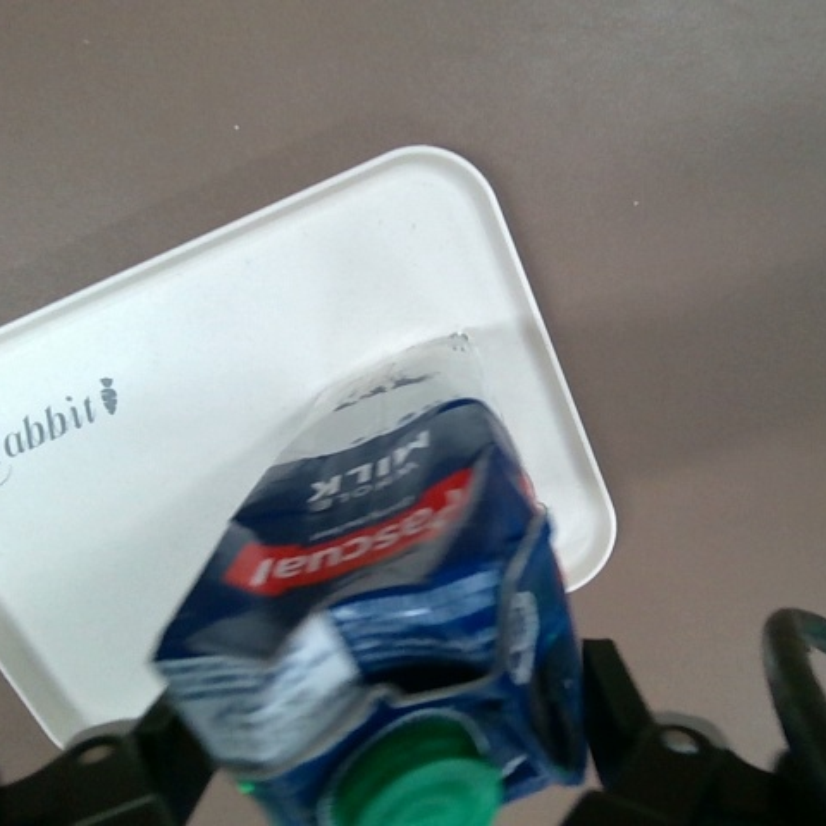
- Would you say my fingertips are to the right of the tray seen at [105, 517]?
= Yes.
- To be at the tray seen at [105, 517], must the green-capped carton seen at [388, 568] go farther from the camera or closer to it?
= farther
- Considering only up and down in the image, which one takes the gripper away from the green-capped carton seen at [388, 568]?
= down
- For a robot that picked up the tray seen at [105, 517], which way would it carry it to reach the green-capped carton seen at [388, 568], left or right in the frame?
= right
